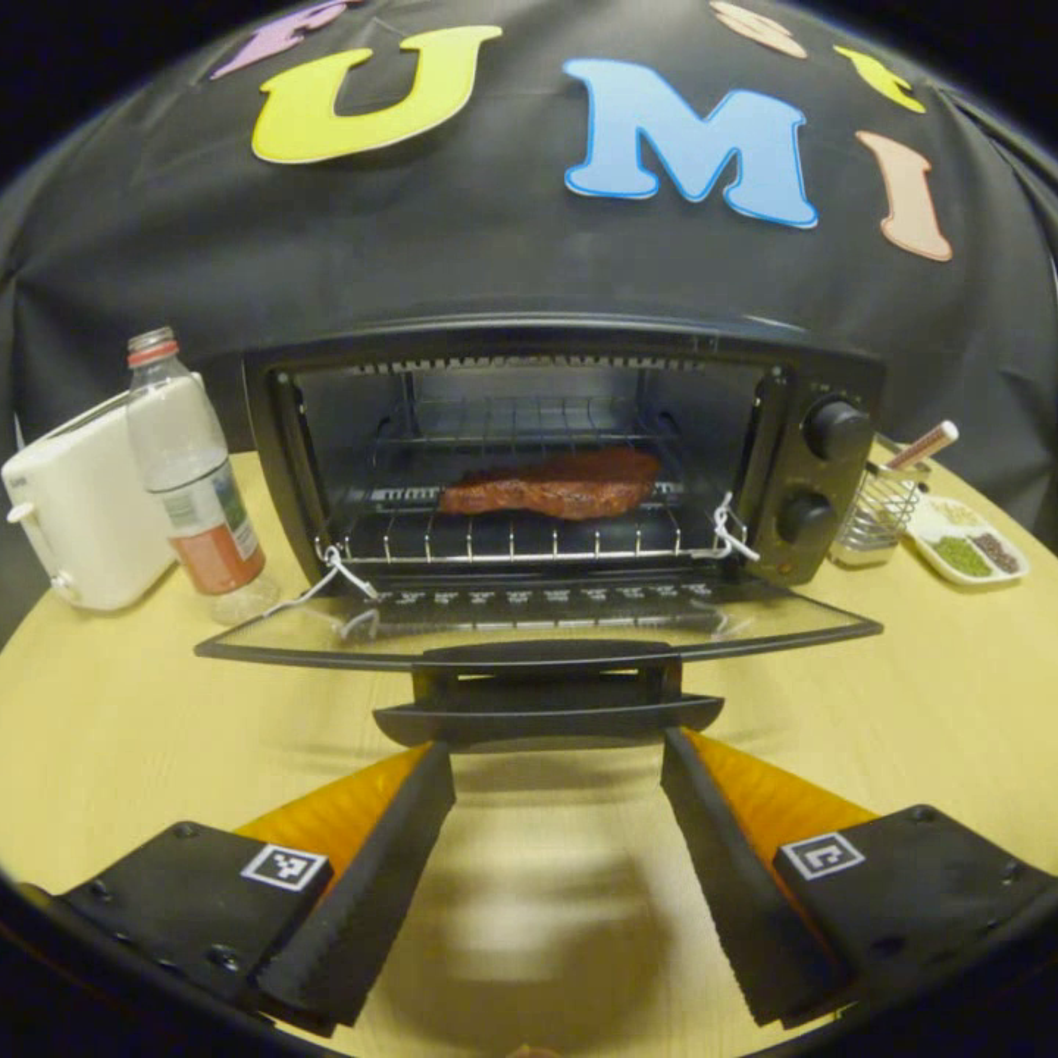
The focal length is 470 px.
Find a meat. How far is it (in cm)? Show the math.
Pixel: (582, 487)
Edges: (438, 508), (656, 474)
Span in the image = √((656 − 438)² + (508 − 474)²) = 221 px
Actual span ≈ 18.5 cm
Depth = focal length × actual span / span in the image = 470 × 18.5 / 221 = 39.3 cm
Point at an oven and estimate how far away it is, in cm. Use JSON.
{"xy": [779, 387], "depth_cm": 22.0}
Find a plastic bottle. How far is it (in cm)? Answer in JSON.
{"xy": [178, 443], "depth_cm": 22.2}
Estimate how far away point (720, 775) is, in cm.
11.1
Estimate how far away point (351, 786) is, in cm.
10.7
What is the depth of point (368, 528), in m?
0.343
